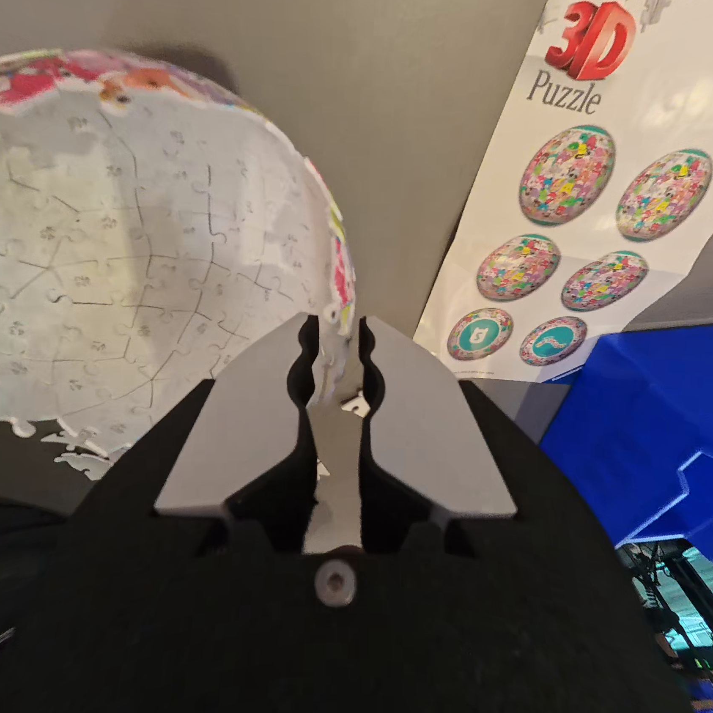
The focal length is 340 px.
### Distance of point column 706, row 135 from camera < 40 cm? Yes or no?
yes

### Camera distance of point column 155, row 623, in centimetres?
Point column 155, row 623 has a depth from the camera of 4 cm.

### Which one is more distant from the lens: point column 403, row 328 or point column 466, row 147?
Of the pair point column 403, row 328 and point column 466, row 147, the one farther out is point column 403, row 328.

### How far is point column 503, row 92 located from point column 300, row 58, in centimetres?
Point column 503, row 92 and point column 300, row 58 are 9 cm apart.

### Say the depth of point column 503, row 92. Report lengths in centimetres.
Looking through the camera, point column 503, row 92 is about 15 cm away.

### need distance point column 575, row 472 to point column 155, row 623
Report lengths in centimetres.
A straight line from point column 575, row 472 to point column 155, row 623 would be 32 cm long.

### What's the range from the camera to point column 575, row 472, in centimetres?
The picture puts point column 575, row 472 at a depth of 29 cm.

